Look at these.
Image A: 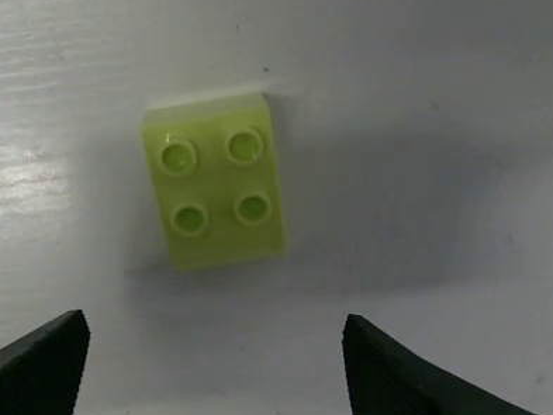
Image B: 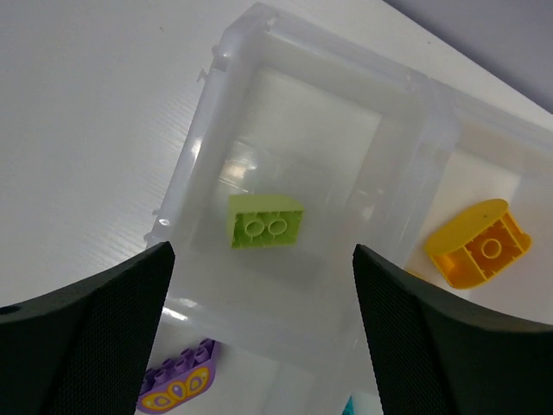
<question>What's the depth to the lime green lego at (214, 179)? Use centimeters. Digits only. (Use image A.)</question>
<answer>13.5</answer>
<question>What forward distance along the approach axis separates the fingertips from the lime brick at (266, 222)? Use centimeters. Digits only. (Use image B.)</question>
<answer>4.5</answer>
